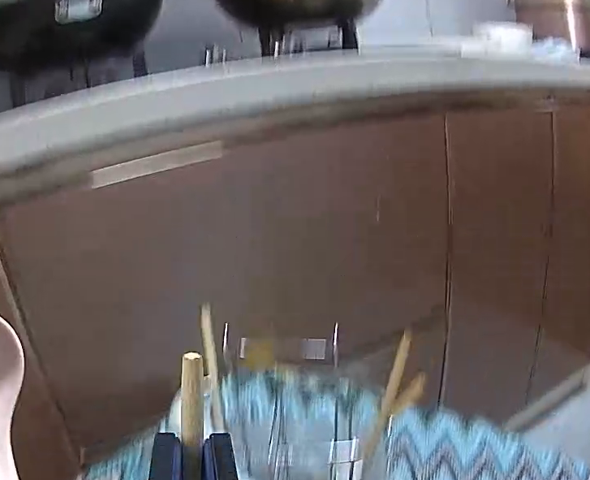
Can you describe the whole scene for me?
It looks like a kitchen, with a pale countertop above brown cabinet panels and dark cookware on top. Lower down there is a wire rack with wooden sticks around it, near a zigzag-patterned cloth. The picture is somewhat blurry.
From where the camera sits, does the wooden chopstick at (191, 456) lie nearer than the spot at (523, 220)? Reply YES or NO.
YES.
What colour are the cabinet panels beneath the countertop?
The cabinet panels are brown.
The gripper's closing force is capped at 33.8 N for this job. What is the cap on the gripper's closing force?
33.8 N
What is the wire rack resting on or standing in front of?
The wire rack is by a patterned cloth with a zigzag design.
